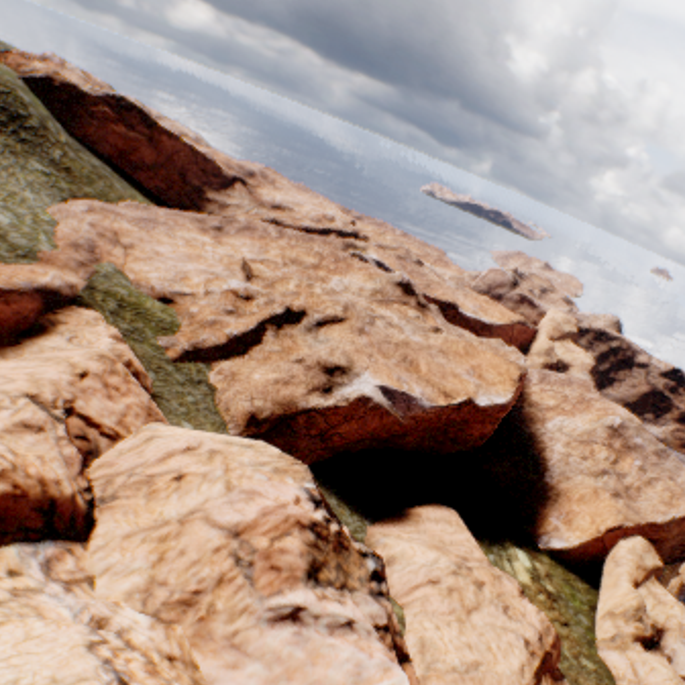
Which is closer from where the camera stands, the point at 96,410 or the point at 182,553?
the point at 182,553

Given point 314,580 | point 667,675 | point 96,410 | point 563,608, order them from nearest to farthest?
point 314,580
point 96,410
point 667,675
point 563,608

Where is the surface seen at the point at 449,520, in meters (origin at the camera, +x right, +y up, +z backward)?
(6.97, -11.59, -40.41)

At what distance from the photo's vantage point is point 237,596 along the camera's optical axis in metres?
22.4

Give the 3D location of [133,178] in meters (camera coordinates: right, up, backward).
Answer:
(-21.50, 16.74, -75.09)

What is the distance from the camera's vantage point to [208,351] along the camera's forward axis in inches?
1738

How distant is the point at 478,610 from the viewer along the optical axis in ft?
103

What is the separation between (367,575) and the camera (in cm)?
2541

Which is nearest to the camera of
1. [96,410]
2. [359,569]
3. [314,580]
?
[314,580]

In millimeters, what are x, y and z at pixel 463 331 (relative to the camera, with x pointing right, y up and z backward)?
(14286, 990, -74817)

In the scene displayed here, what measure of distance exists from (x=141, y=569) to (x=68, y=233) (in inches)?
1246

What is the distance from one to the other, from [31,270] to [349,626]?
1059 inches

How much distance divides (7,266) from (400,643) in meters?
29.5

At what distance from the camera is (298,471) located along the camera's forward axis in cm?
2768

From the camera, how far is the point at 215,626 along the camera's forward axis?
70.7 feet

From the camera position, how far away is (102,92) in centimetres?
7341

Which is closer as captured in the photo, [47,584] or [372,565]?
[47,584]

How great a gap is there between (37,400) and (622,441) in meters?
53.7

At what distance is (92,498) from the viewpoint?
25306 millimetres

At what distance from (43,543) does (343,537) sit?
10.4 meters

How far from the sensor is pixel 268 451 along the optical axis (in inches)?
1132

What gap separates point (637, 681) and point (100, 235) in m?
48.3

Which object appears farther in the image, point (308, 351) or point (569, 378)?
point (569, 378)
